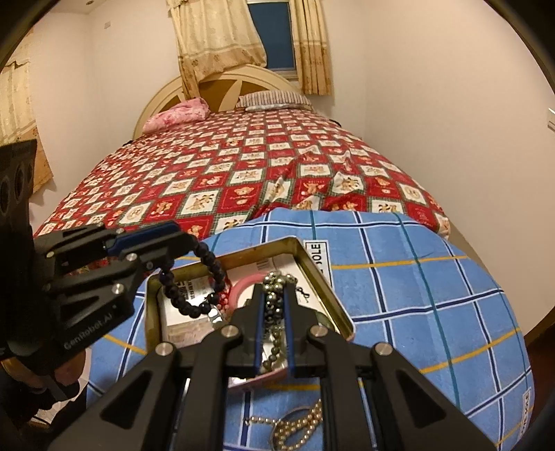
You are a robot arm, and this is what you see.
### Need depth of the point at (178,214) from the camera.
42.5 cm

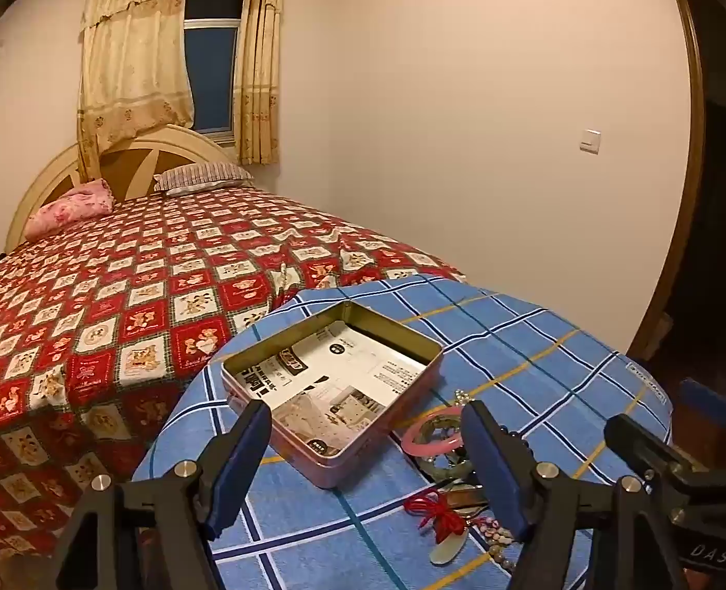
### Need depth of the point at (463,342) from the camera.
42.3 cm

